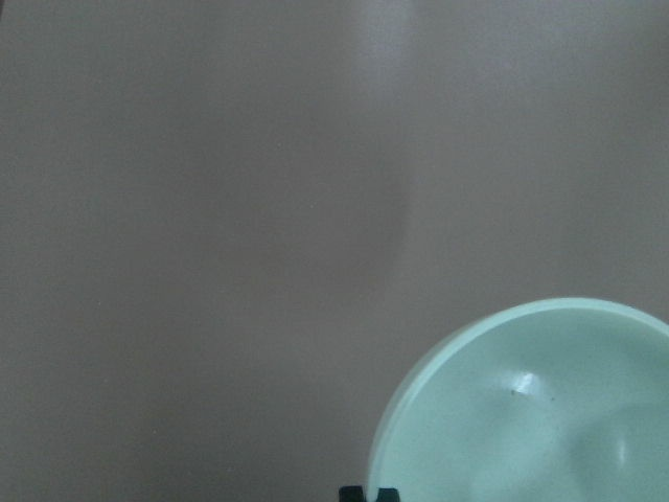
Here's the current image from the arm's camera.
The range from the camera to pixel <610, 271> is 35.0 cm.
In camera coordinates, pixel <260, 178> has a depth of 32.0 cm.
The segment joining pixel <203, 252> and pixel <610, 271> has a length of 28.7 cm.
